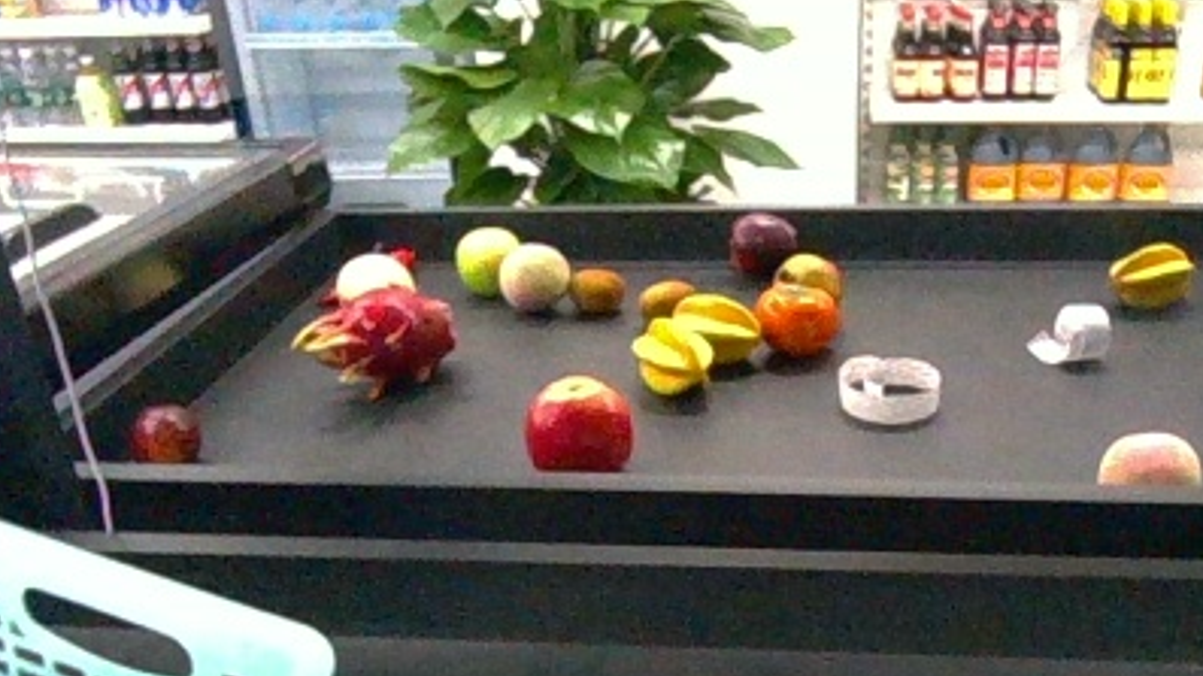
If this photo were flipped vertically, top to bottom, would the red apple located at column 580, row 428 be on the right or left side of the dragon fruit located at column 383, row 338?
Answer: right
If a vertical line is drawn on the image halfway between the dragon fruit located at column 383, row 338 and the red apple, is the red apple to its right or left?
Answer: right
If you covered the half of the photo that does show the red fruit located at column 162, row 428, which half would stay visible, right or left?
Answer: right
